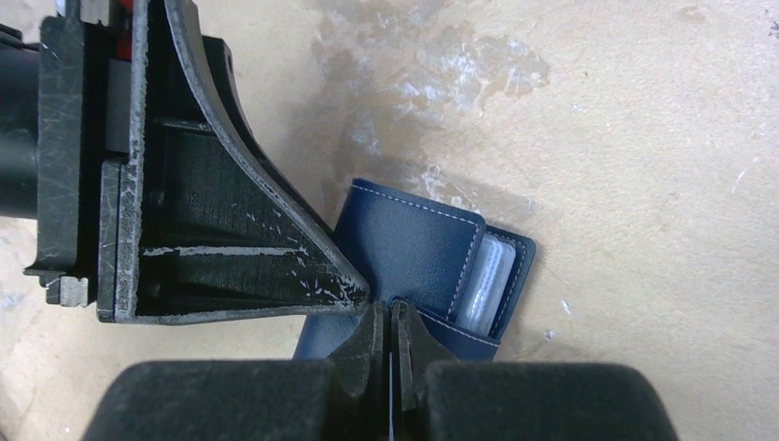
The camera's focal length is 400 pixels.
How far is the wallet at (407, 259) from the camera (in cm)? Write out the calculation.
True size ≈ 8.1 cm
Opposite edges: (335, 229), (515, 306)
Size in the image = √((515 - 335)² + (306 - 229)²) = 196 px
Distance from the camera = focal length × true size / size in the image = 400 × 8.1 / 196 = 16.5 cm
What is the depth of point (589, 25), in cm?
17.0
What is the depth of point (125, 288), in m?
0.115
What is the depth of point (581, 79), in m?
0.168
